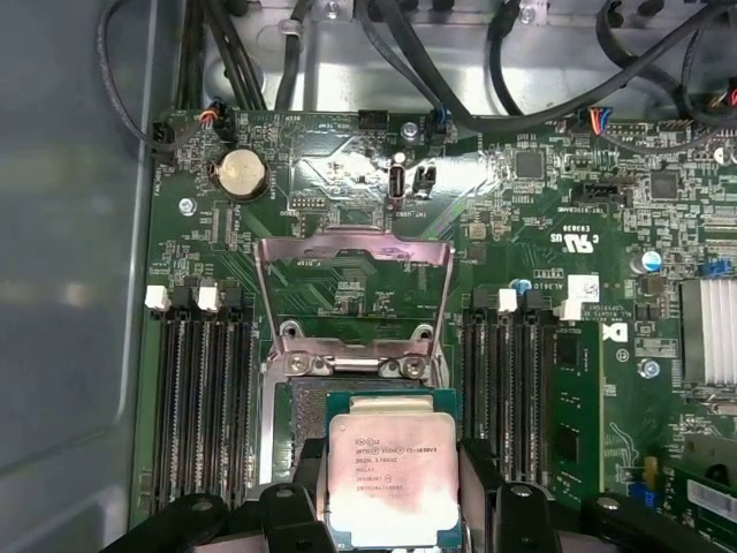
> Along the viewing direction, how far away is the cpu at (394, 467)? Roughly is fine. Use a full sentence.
The distance from the camera to the cpu at (394, 467) comes out to 15 centimeters.
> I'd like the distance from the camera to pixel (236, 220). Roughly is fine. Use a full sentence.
The distance between the lens and pixel (236, 220) is 20 centimeters.
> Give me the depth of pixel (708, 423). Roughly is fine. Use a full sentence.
Pixel (708, 423) appears at a camera distance of 19 centimeters.
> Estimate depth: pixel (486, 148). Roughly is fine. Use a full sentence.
Pixel (486, 148) sits 20 centimeters from the camera.
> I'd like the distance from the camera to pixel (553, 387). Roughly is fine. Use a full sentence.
Pixel (553, 387) appears at a camera distance of 18 centimeters.
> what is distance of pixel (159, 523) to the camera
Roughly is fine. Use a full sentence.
Seen from the camera, pixel (159, 523) lies at a depth of 10 centimeters.
